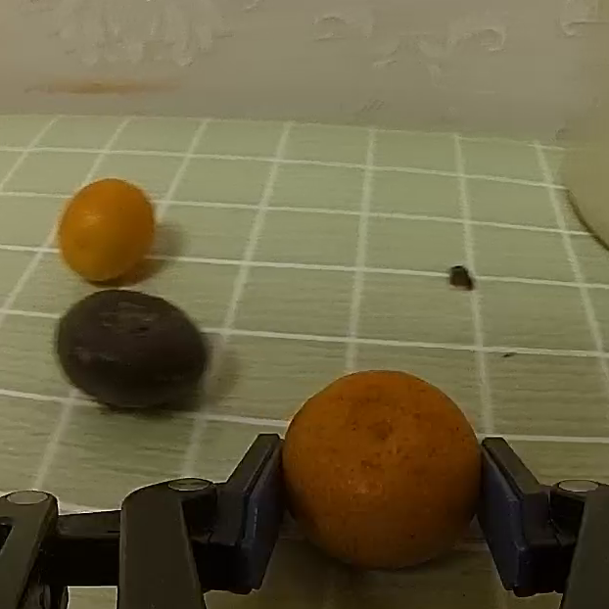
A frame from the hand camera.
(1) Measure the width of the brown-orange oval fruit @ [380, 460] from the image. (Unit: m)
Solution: I'd estimate 0.035 m.
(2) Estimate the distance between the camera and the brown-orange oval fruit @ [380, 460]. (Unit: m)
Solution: 0.122 m from the camera.
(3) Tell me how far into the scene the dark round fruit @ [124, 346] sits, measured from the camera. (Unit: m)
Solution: About 0.180 m.
